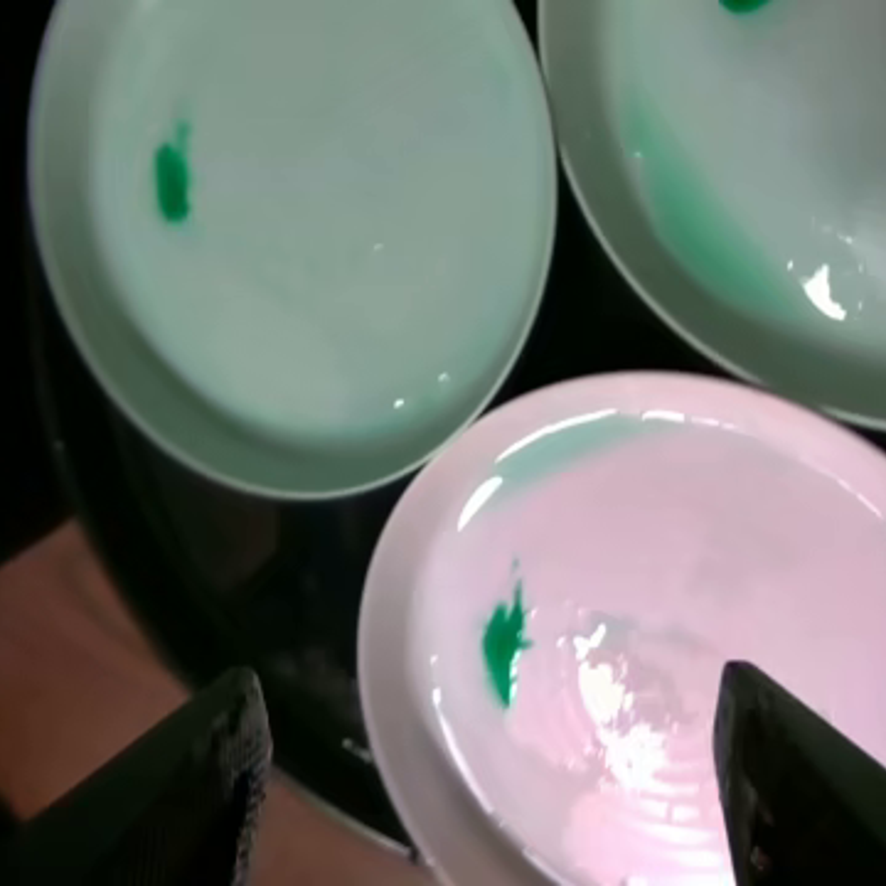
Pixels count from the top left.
TCP lateral offset to the plate at (655, 530) (m) ... right 0.05
the plate at (655, 530) observed depth (m) ... 0.22
